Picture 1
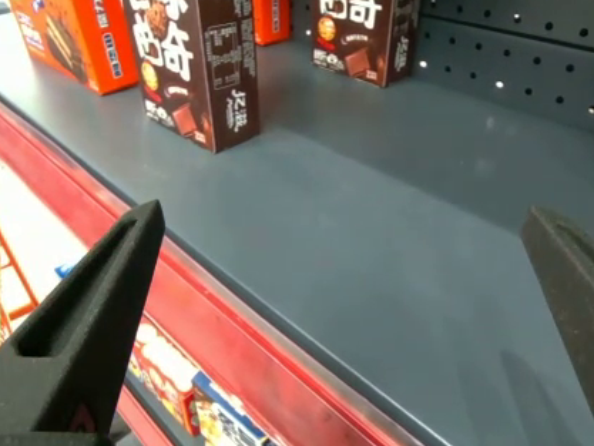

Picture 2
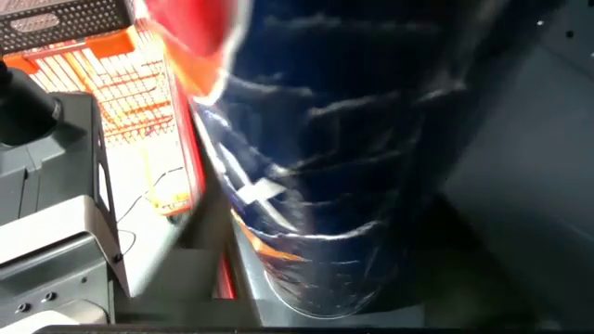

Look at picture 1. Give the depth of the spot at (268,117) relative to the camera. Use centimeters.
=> 38.6 cm
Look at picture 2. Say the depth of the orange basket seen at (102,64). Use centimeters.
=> 62.2 cm
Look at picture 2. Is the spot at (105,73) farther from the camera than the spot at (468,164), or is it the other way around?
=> The spot at (105,73)
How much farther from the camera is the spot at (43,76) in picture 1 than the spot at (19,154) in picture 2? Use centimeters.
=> 9.1 cm
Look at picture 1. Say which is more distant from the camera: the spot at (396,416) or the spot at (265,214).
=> The spot at (265,214)
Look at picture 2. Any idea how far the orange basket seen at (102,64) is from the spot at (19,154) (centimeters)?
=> 32.4 cm
